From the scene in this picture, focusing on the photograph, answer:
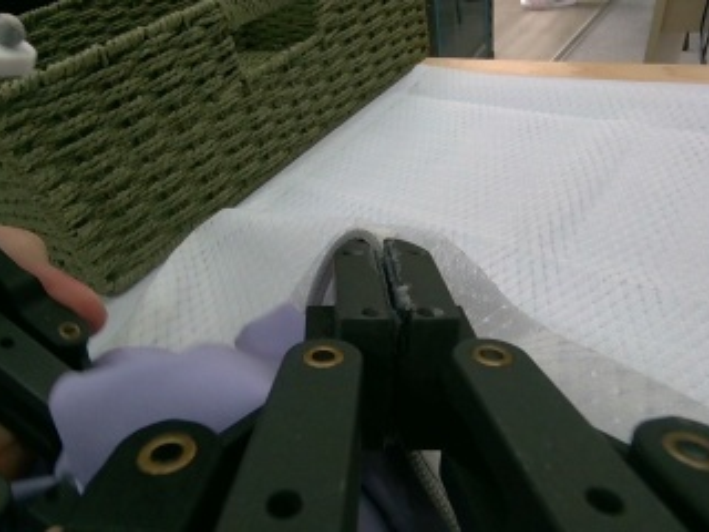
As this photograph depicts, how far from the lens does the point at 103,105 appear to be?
0.814 feet

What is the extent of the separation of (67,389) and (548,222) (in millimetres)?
230

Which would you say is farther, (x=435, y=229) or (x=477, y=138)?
(x=477, y=138)

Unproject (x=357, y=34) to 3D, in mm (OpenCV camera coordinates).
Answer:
(3, -184, 381)

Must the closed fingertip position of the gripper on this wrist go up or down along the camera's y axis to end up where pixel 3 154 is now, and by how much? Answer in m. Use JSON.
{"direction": "up", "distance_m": 0.058}

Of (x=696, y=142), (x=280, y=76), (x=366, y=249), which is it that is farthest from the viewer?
(x=280, y=76)

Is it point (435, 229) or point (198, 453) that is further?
point (435, 229)

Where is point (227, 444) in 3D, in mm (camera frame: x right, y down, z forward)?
(-16, 23, 61)

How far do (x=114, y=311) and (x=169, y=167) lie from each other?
0.09 meters

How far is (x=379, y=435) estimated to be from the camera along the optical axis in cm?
8.1

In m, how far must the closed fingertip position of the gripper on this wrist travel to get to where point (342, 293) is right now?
0.03

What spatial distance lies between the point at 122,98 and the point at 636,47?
2.07 metres

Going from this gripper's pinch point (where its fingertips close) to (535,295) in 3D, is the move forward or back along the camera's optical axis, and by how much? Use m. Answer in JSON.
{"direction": "forward", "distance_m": 0.107}

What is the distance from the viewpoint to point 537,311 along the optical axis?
0.21 m

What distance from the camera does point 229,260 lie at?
264mm

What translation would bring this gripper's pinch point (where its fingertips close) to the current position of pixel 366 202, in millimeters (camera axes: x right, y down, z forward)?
(0, -46, 189)

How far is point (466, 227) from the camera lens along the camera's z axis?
0.27 m

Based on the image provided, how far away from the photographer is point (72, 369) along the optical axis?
116mm

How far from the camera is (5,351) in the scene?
4.20 inches

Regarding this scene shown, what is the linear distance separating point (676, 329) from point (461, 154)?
0.17m

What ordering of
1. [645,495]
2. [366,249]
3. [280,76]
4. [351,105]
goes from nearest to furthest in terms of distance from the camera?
[645,495] < [366,249] < [280,76] < [351,105]

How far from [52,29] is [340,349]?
1.623ft

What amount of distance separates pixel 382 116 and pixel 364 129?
23 mm

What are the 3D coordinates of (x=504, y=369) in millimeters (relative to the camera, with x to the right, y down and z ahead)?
(22, 15, 70)

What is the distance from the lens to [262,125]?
33.4 cm

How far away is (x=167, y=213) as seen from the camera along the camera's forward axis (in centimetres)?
29.5
